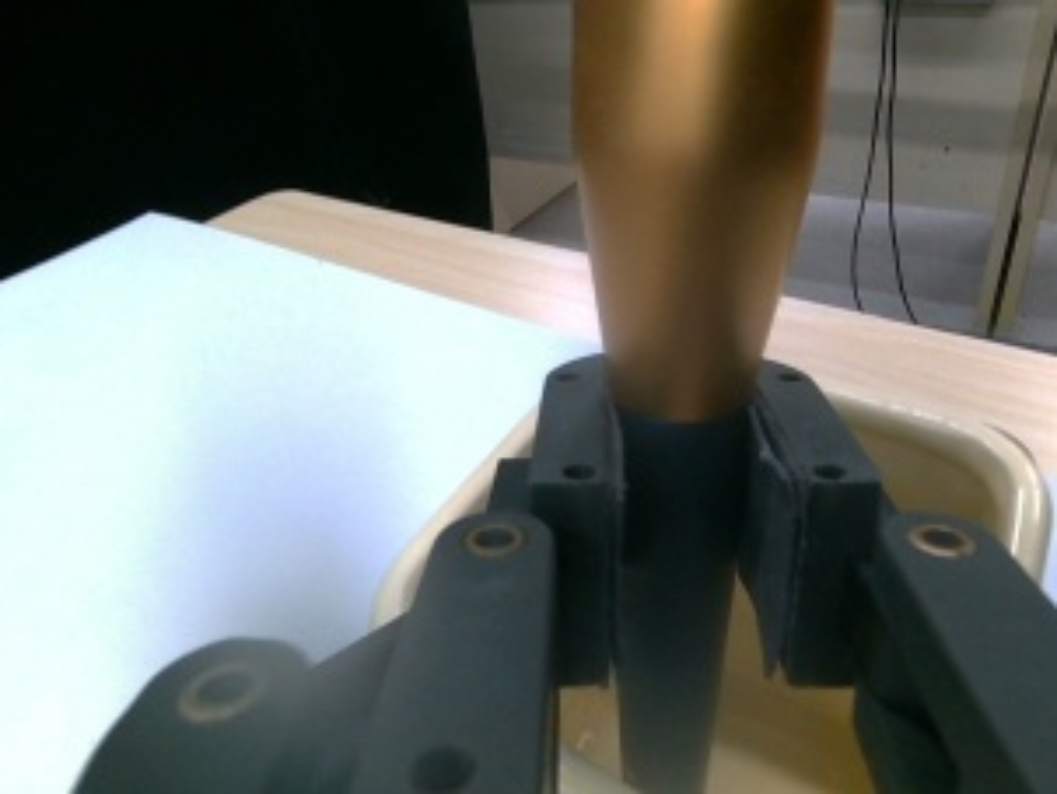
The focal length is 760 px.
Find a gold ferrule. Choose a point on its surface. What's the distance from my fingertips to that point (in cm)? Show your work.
Where the fingertips would meet: pixel (663, 430), depth: about 11.2 cm
Gold ferrule: pixel (701, 36), depth: about 6.8 cm
Forward = object depth - fingertip depth = 6.8 - 11.2 = -4.4 cm
Right of the fingertips: about 0.0 cm
Down from the fingertips: about -3.9 cm
Distance = sqrt(forward^2 + right^2 + down^2) = sqrt((-4.4)^2 + 0.0^2 + (-3.9)^2) = 5.9 cm
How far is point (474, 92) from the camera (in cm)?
129.5
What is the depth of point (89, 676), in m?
0.231
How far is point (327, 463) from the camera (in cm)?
30.0
